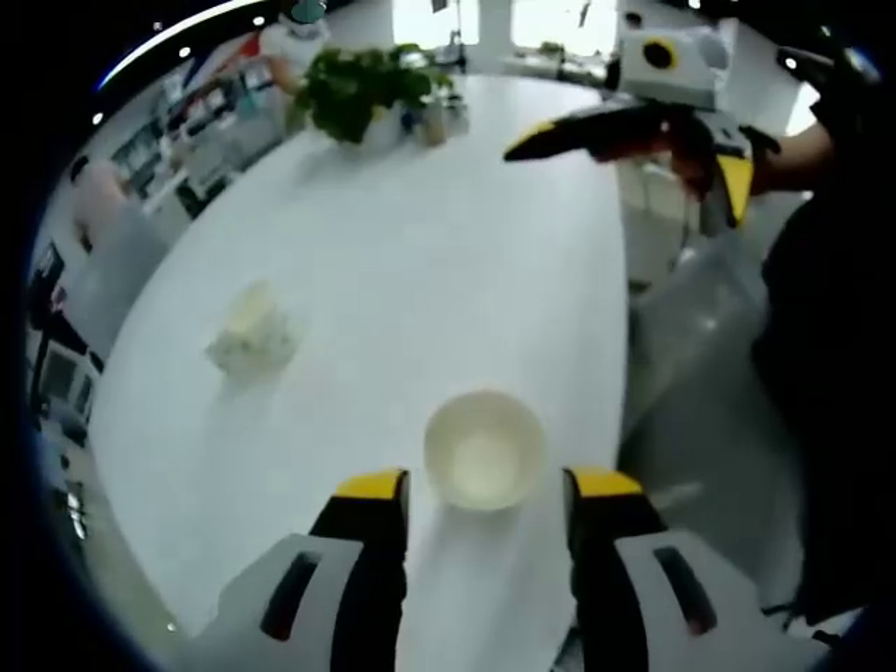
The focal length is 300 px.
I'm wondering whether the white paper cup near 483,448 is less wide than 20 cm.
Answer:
yes
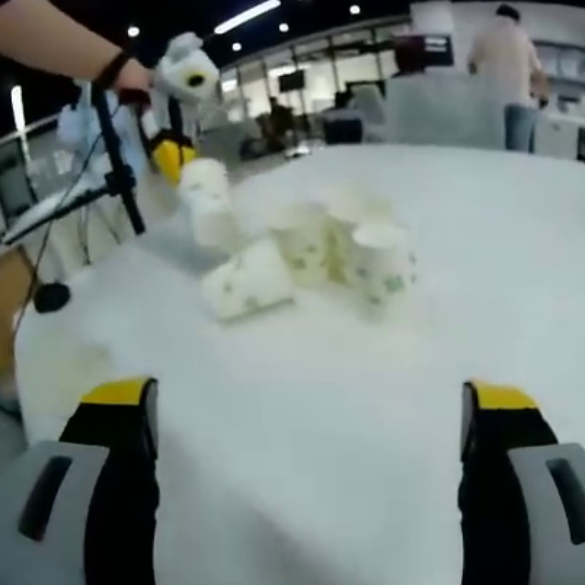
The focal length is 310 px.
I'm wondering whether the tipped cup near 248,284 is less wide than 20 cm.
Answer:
yes
